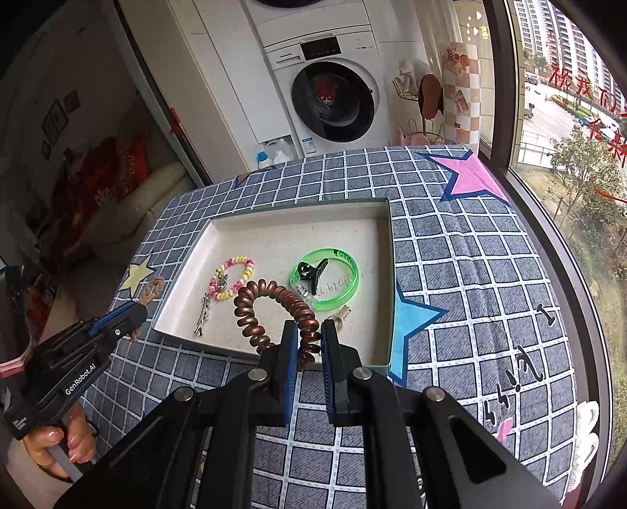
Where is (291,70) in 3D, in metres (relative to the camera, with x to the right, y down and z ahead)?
(-0.084, -1.064, 0.981)

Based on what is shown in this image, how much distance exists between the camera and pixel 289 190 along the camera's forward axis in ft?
1.377

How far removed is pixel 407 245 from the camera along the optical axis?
0.273 metres

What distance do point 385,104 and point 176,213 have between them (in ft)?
3.990

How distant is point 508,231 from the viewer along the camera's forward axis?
0.772 feet

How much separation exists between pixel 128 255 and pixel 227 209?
1.263 metres

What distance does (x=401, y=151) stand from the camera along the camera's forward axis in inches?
15.87

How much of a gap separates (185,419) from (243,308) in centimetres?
8.9

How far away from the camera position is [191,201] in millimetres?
533

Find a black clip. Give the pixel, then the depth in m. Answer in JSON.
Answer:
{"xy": [312, 272], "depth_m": 0.263}

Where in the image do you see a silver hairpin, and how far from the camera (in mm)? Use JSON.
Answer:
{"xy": [204, 309], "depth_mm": 290}

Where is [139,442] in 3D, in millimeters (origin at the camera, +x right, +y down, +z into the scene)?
(-45, 48, 40)

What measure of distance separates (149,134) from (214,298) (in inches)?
64.40

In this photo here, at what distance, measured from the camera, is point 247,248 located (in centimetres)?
34.8

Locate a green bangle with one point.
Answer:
(329, 282)

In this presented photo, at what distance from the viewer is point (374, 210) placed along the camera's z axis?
0.302 meters

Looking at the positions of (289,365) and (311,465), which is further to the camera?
(311,465)

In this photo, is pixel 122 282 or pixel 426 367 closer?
pixel 426 367

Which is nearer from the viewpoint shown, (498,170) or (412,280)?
(412,280)

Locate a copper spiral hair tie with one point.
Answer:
(273, 293)

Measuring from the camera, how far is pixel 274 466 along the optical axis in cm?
16.3

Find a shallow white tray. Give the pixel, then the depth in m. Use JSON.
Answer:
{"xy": [274, 219], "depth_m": 0.352}
